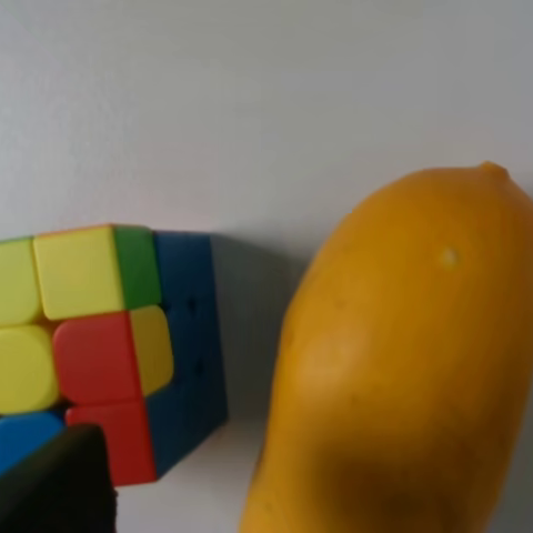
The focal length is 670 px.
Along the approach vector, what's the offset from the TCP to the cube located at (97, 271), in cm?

3.1 cm.

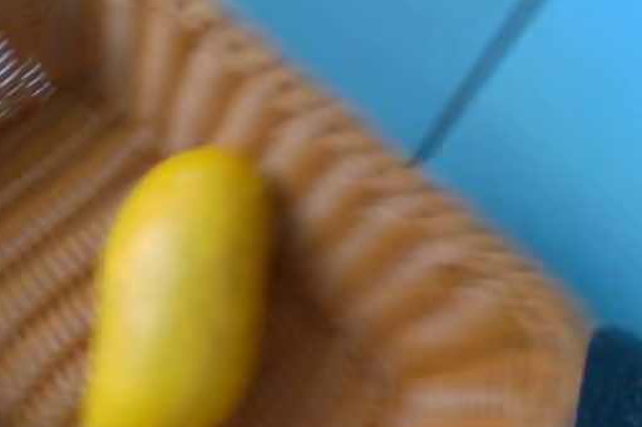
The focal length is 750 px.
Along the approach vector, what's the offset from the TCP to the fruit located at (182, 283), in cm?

13.7 cm.

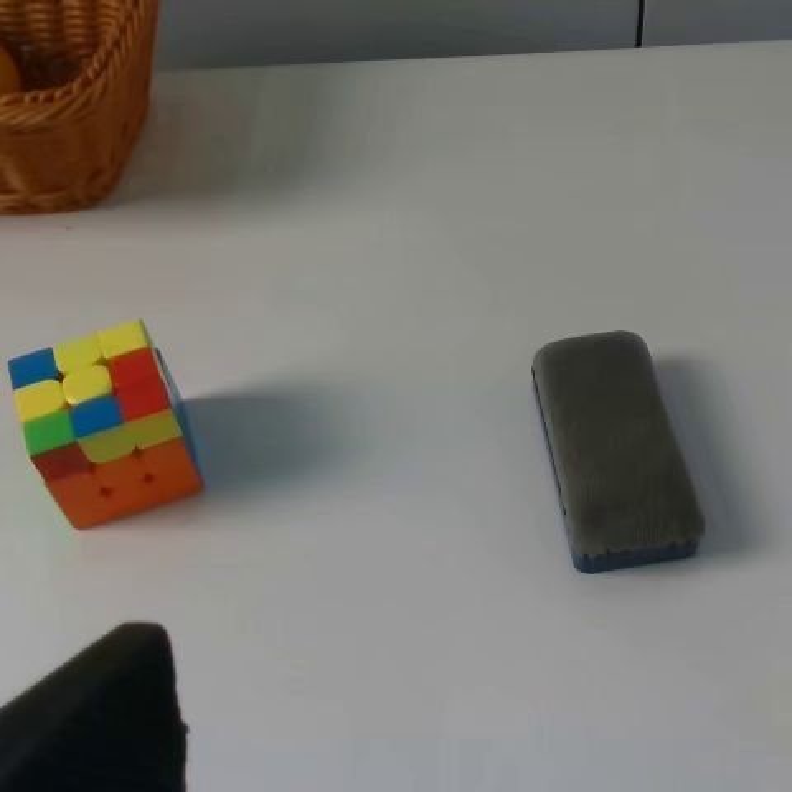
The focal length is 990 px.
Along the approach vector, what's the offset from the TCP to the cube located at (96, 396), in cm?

26.8 cm.

